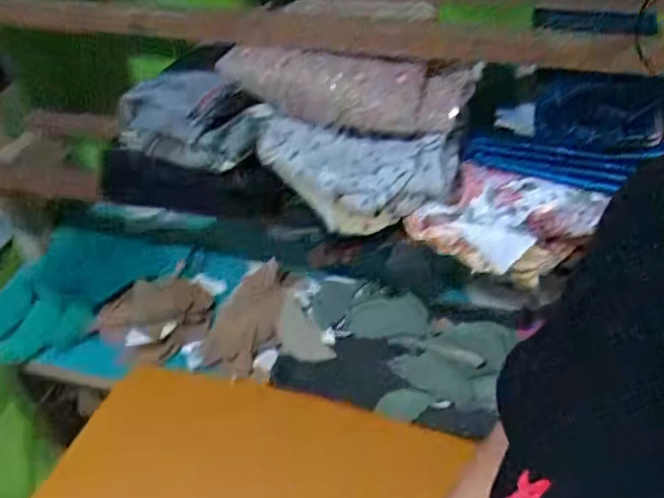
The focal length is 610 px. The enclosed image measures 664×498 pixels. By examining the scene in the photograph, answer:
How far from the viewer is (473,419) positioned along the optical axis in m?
0.778

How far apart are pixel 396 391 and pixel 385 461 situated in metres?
0.119

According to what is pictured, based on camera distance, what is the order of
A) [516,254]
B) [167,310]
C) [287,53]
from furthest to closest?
[167,310] > [516,254] > [287,53]

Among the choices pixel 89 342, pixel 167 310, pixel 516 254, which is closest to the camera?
pixel 516 254

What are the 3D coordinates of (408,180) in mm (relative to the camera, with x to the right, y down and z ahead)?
(78, -70, 619)

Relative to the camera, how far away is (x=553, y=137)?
23.63 inches

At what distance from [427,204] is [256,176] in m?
0.192

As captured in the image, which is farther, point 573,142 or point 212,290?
point 212,290

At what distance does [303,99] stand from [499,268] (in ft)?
0.901

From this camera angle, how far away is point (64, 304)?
3.183 feet

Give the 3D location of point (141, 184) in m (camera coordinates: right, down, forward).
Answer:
(-0.219, -0.075, 0.702)

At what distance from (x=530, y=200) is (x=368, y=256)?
0.426 metres

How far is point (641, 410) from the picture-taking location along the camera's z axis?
0.319 m

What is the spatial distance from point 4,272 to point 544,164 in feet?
3.010

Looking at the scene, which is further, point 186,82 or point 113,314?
point 113,314

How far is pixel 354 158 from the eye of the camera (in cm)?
64.0

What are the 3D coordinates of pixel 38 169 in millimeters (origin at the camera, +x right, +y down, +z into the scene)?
(-393, -107, 815)

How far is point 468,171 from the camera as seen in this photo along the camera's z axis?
634 millimetres

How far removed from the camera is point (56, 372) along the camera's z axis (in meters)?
0.944

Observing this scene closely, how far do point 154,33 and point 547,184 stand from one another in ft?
1.436

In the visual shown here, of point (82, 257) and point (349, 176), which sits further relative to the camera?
point (82, 257)

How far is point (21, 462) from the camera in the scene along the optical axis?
1.218 m

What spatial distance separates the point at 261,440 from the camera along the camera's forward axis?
72.6 cm
